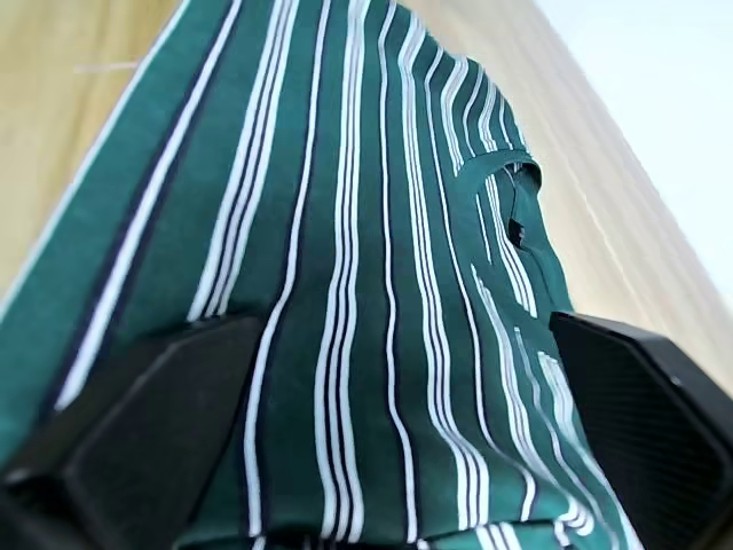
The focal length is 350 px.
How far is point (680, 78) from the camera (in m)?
0.531
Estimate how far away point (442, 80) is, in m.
0.254
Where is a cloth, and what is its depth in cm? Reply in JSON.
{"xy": [314, 171], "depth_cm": 14.1}
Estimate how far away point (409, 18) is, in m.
0.249
